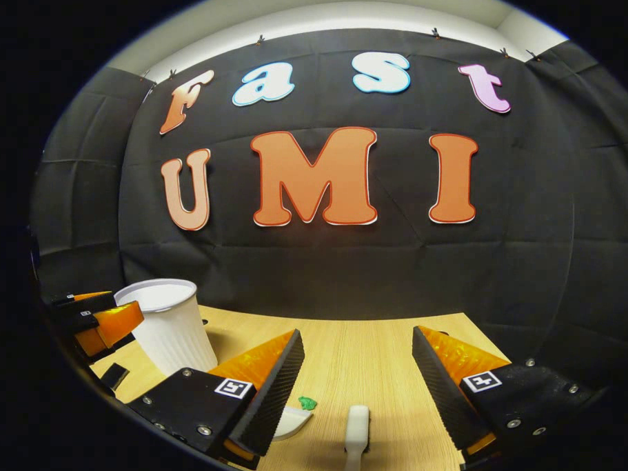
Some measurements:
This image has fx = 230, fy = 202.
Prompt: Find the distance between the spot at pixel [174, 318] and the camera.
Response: Roughly 0.293 meters.

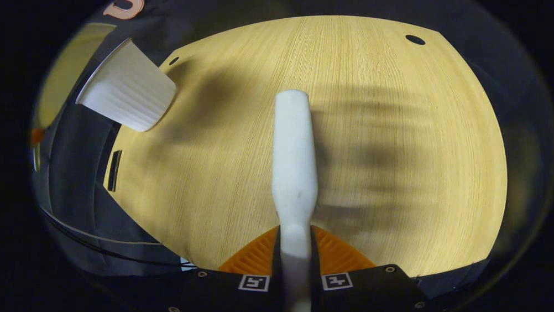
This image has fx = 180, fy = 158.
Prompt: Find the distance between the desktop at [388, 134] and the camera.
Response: Roughly 0.168 meters.

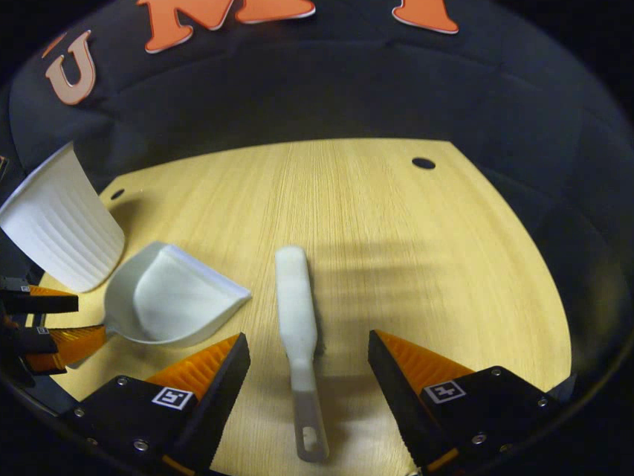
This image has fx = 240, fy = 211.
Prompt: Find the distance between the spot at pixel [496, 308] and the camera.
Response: Roughly 0.212 meters.

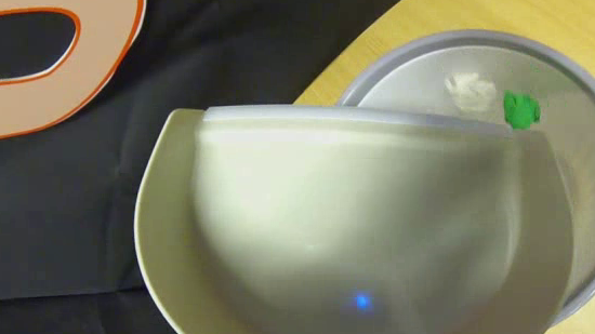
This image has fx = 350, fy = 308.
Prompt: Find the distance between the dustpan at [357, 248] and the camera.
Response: Roughly 0.142 meters.

